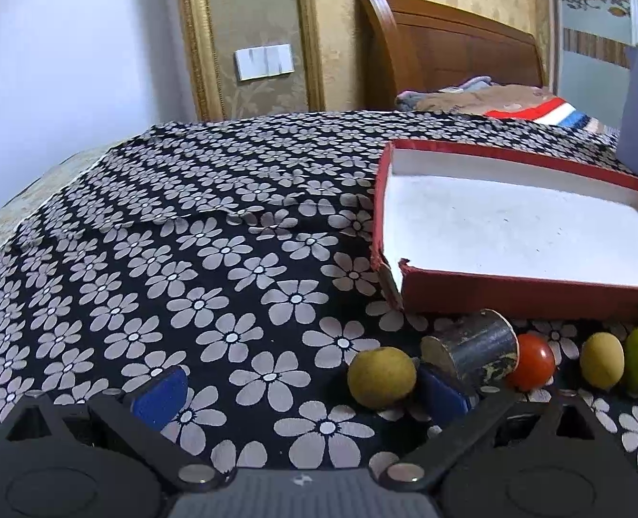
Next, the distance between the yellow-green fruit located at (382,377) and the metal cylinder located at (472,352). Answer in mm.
38 mm
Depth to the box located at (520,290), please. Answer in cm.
15.8 cm
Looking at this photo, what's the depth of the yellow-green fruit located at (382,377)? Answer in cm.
13.4 cm
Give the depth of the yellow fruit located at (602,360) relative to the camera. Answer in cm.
13.0 cm
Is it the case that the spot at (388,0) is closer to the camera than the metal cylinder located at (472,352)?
no
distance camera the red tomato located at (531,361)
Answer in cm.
13.7 cm
